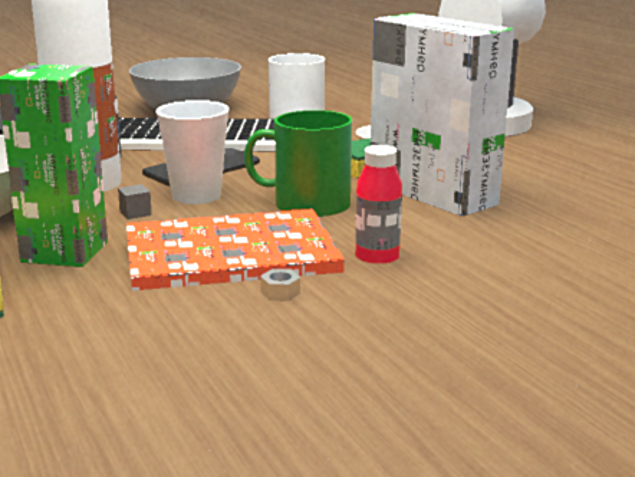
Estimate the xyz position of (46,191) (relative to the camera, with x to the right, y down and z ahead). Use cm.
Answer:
(-26.4, -4.6, 85.8)

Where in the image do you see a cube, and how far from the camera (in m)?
[134, 201], 1.004 m

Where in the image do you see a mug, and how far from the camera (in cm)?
(296, 84), 135.1 cm

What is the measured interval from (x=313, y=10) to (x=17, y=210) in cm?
177.7

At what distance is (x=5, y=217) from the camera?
1.01 meters

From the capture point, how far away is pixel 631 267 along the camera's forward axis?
895mm

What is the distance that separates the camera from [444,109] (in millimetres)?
1001

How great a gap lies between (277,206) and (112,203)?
7.85 inches

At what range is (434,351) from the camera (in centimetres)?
73.8

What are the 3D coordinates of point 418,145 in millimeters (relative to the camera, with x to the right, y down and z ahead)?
(117, -107, 1046)

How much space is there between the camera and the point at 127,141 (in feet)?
4.12

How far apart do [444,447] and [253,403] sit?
14.3 cm

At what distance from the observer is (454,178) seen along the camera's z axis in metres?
1.01

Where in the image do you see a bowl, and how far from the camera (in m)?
(184, 88), 1.368 m

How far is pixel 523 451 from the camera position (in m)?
0.61

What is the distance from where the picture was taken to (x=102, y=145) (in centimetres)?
107.7
